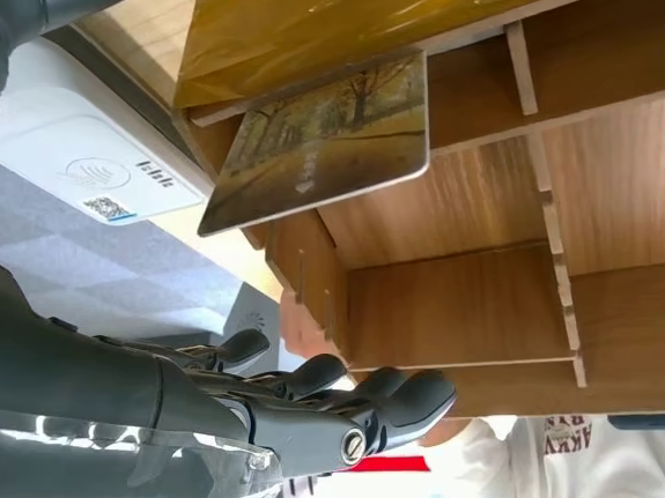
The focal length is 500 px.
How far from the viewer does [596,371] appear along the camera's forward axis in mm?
214

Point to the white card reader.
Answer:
(91, 165)

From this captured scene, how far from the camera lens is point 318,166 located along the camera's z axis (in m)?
0.111

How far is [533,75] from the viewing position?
0.462 feet

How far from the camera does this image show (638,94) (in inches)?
4.93

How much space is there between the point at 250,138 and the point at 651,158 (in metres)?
0.149

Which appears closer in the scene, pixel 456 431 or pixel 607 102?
pixel 607 102

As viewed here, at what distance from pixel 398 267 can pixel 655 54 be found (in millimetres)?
142

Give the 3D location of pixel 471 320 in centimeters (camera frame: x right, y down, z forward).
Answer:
(6.1, 3.2, 22.0)

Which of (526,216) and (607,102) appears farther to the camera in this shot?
(526,216)

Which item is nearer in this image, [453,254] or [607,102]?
[607,102]

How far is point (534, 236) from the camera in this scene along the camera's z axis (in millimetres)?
222

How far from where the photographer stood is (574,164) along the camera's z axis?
19.4 centimetres

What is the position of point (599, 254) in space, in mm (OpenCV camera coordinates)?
(119, 3, 223)

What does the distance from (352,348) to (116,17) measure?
178 mm

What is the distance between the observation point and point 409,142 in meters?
0.103

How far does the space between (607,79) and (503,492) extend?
75.7 cm

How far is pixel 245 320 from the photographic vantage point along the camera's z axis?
1495 mm
